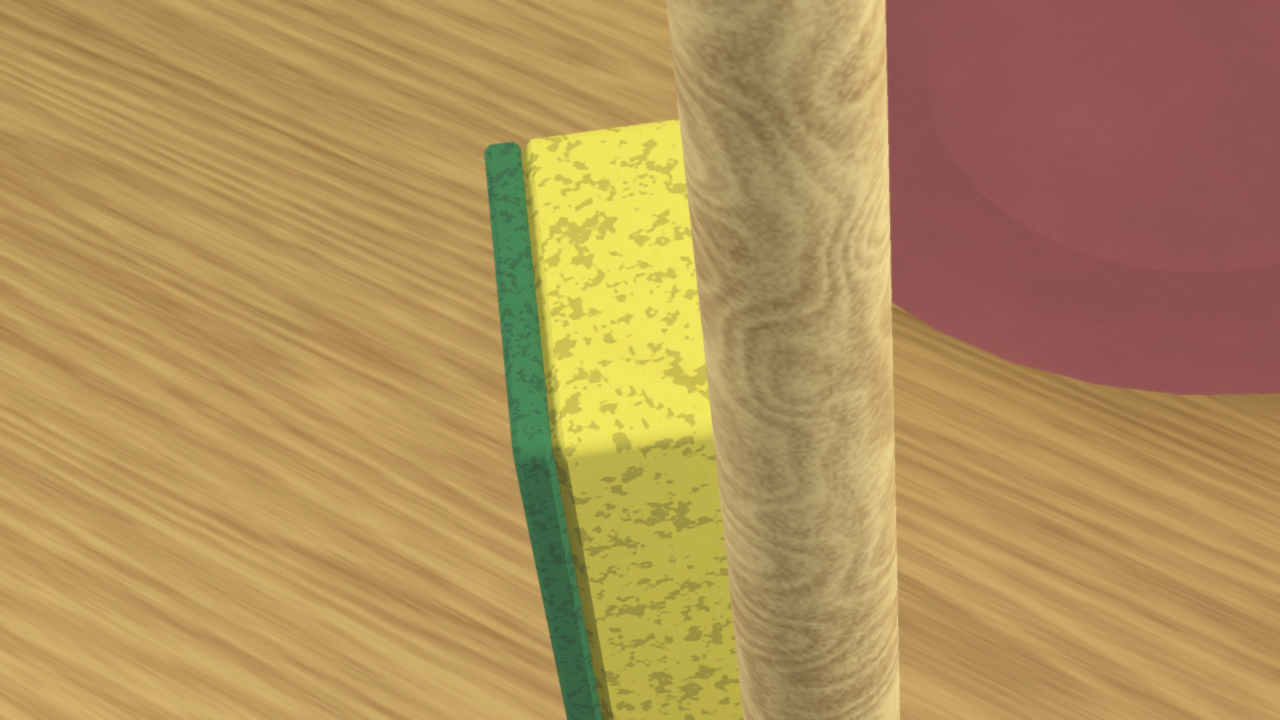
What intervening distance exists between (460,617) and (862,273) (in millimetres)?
444

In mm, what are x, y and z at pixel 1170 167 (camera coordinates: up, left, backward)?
(52, -144, -750)

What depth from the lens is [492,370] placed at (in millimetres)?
732

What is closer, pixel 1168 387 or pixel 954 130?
pixel 1168 387

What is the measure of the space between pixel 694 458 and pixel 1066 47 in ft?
1.29

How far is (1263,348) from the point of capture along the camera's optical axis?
0.70m

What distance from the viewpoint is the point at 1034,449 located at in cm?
70.1

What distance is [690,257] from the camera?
43.6 cm

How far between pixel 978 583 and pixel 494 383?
14.1 cm

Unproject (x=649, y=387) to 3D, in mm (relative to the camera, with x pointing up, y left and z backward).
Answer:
(-4, -1, -421)

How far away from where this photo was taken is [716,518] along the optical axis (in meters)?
0.43

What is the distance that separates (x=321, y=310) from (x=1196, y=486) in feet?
0.78

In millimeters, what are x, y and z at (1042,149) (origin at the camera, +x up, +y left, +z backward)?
(58, -111, -758)

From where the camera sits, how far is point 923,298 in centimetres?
71.1

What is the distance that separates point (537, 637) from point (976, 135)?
19.5cm

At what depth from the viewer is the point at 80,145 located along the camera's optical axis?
796mm

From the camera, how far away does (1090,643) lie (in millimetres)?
665

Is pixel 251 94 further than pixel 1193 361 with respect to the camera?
Yes

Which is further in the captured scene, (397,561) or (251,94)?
(251,94)

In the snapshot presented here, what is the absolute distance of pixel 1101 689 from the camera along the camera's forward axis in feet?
2.15

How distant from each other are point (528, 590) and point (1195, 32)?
0.26 metres
